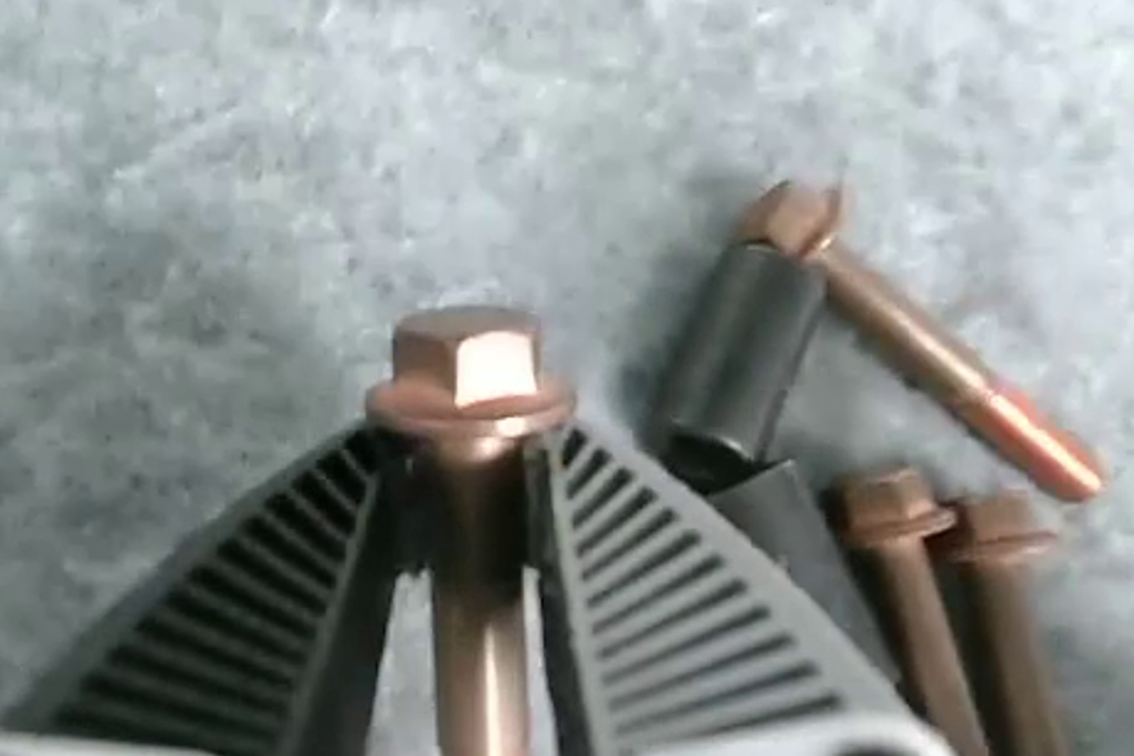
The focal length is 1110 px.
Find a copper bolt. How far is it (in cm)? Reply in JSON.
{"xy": [796, 216], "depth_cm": 17.9}
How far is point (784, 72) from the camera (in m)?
0.206
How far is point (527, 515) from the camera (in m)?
0.117
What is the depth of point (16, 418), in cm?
14.1
